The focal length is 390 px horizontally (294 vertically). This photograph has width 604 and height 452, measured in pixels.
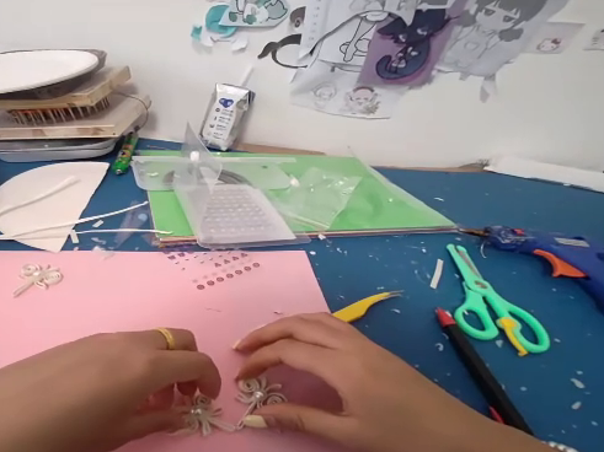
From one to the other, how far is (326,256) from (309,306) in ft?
0.233

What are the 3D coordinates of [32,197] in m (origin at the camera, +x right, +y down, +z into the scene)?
(-0.246, -0.036, 0.313)

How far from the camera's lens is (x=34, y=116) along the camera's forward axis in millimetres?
370

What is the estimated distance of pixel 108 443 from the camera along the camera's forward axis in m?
0.142

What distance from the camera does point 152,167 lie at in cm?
39.7

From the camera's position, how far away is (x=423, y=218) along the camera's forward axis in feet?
1.447

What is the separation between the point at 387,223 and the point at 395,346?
0.165 m

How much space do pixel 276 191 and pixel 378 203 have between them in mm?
110

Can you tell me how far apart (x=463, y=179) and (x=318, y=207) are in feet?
0.958

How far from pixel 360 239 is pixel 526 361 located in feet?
0.534

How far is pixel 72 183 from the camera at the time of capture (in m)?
0.347

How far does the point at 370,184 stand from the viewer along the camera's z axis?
0.486 m

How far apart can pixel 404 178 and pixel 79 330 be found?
49.3 centimetres

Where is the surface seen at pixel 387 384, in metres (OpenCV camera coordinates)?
(0.037, 0.096, 0.194)

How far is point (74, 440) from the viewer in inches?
5.07

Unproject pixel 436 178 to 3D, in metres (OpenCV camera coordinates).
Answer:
(0.177, -0.089, 0.601)

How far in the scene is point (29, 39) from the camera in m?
0.547

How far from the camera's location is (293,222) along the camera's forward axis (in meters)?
0.370
